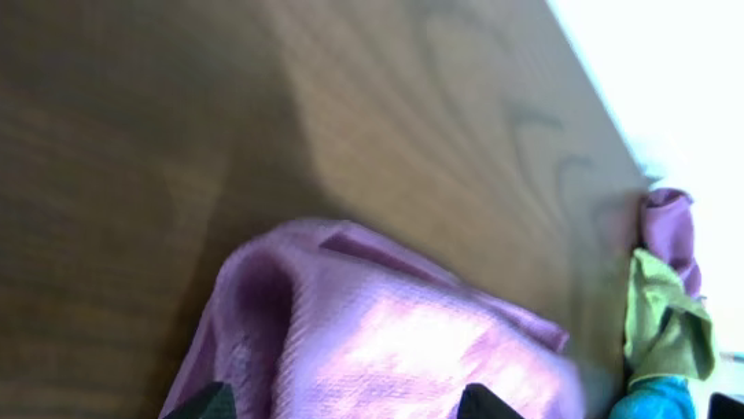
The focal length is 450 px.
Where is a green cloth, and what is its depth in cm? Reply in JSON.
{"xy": [670, 349], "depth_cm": 51.7}
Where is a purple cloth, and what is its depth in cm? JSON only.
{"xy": [666, 217], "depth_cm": 52.9}
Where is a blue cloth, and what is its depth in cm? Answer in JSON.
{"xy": [651, 418], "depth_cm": 53.8}
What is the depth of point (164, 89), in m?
0.13
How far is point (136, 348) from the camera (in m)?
0.13
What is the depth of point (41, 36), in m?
0.11
